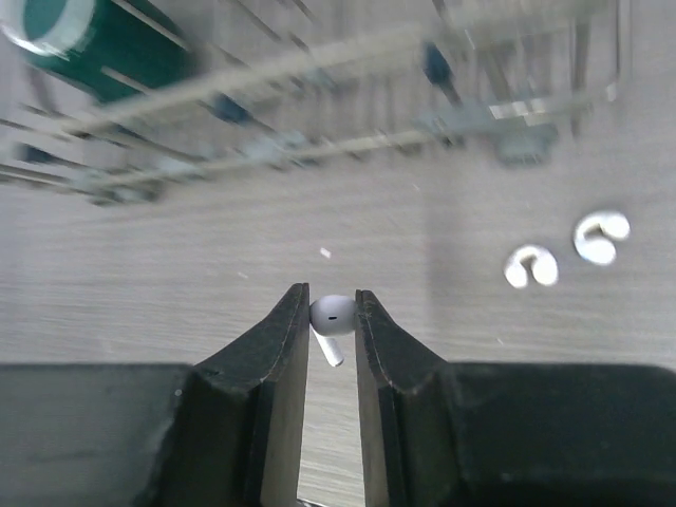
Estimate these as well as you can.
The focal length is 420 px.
### How wide does the white earbud at <599, 227> measure?
2.1 cm

### How far do you reckon the white earbud at <599, 227> is from the small earbud at <332, 312>?
(A) 16.9 cm
(B) 4.5 cm
(C) 10.9 cm
(D) 7.0 cm
A

### the depth at the small earbud at <332, 312>?
(A) 26.5 cm
(B) 87.7 cm
(C) 14.6 cm
(D) 48.2 cm
C

